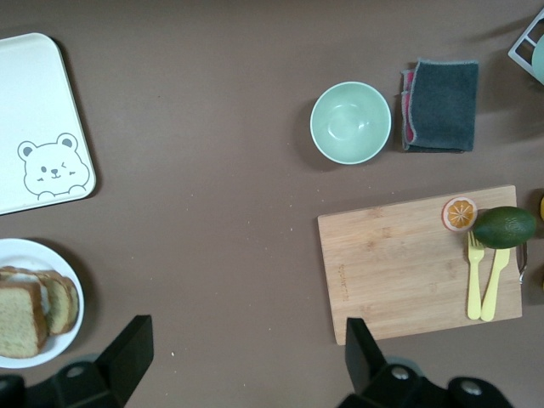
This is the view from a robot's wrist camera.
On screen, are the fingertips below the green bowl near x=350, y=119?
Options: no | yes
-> yes
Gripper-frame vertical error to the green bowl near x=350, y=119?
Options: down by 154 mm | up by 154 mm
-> up by 154 mm
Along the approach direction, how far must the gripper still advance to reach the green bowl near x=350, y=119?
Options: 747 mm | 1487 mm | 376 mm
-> 376 mm
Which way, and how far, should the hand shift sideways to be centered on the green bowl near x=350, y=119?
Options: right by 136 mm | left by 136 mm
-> right by 136 mm
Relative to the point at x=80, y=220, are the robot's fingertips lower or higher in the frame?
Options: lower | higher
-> lower
